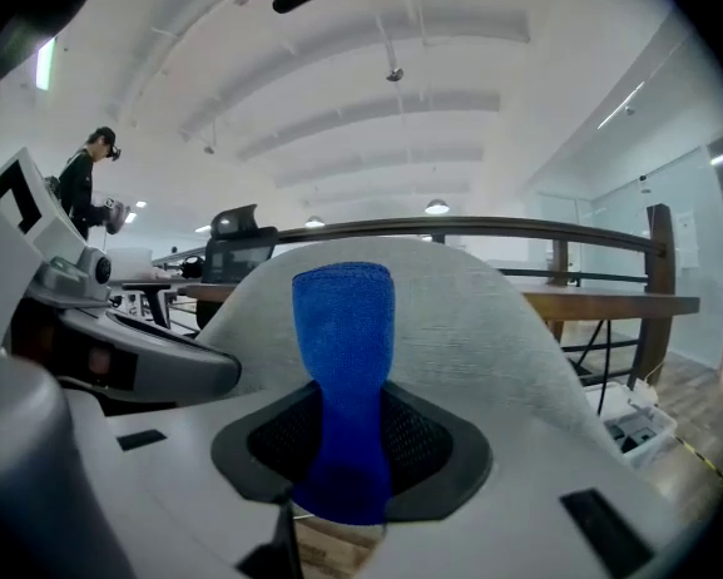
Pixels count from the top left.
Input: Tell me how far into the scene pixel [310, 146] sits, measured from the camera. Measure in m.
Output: 3.28
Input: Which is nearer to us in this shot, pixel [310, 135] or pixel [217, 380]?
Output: pixel [217, 380]
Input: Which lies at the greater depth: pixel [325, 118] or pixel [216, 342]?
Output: pixel [325, 118]
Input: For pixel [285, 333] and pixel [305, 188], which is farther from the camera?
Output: pixel [305, 188]
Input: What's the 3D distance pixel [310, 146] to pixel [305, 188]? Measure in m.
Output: 1.47
